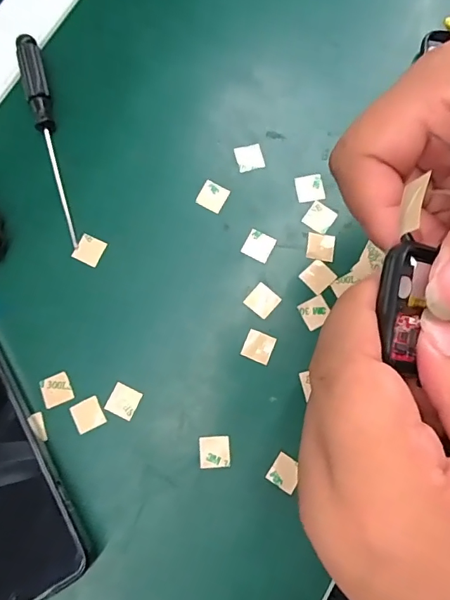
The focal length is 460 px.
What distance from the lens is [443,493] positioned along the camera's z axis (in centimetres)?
11.6

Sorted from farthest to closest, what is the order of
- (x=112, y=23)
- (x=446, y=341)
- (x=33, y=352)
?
(x=112, y=23) > (x=33, y=352) > (x=446, y=341)

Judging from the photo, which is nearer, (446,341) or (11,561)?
(446,341)

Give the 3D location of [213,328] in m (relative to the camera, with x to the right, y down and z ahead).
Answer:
(-0.006, 0.015, 0.253)

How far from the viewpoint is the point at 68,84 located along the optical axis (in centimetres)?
28.2

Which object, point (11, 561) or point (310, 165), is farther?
point (310, 165)

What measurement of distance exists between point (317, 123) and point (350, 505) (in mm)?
223

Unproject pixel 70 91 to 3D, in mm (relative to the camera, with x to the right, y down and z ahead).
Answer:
(-93, -126, 281)

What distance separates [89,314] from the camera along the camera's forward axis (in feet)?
0.84

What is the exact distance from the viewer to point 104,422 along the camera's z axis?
0.24 meters

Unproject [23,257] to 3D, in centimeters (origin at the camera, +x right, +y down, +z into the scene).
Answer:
(-11.3, -2.4, 26.0)

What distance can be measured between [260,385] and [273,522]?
2.66 inches

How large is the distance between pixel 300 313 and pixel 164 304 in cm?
7.5

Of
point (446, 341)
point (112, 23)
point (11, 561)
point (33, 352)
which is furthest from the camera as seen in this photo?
point (112, 23)

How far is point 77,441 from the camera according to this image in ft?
0.79

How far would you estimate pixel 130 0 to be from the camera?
11.76 inches

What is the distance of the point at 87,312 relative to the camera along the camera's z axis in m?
0.26

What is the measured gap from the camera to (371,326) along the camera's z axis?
0.14 metres

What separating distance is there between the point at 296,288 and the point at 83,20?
21.5cm

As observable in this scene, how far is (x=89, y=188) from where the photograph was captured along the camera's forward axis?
26.9 cm

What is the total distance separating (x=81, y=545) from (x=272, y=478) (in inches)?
3.78

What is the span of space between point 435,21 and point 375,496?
293 mm
